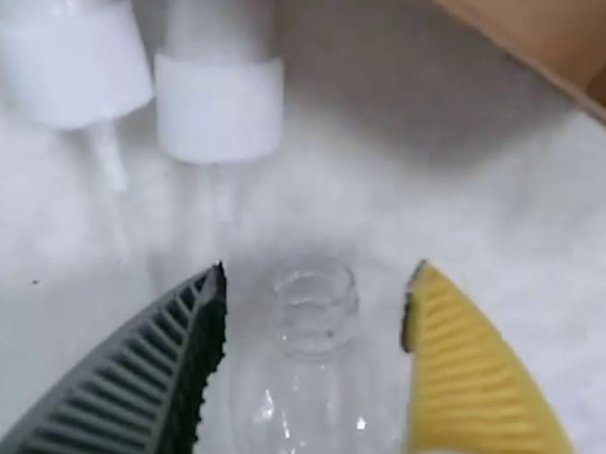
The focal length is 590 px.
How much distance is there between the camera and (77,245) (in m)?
0.148

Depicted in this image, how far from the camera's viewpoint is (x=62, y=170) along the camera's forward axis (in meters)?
0.135

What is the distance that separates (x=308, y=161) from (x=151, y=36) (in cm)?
4.6

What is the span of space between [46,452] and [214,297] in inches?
1.72

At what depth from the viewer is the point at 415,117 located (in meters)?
0.136

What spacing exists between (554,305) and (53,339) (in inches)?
5.53

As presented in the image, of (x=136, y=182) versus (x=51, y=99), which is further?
(x=136, y=182)

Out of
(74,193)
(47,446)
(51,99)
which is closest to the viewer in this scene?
(47,446)

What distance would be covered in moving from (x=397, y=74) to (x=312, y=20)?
23 millimetres

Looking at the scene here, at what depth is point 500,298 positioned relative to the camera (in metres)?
0.169

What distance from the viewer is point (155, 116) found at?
13.1cm

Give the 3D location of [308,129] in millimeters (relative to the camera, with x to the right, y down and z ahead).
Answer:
(1, -23, 136)

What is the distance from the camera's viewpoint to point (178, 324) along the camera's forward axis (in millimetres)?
110

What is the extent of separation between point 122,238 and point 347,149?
6.1 cm

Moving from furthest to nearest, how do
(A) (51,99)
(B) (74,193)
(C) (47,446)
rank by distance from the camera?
(B) (74,193)
(A) (51,99)
(C) (47,446)

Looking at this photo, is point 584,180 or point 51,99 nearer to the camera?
point 51,99

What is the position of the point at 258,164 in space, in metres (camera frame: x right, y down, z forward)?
(-0.010, -0.015, 0.140)

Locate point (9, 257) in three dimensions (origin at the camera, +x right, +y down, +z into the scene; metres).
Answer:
(-0.074, 0.008, 0.146)

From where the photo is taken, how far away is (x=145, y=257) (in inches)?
6.03

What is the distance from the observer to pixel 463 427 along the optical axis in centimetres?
9.8

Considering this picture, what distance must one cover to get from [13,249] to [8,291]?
0.045 ft

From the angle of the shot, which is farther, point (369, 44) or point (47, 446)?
point (369, 44)

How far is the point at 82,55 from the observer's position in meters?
0.104
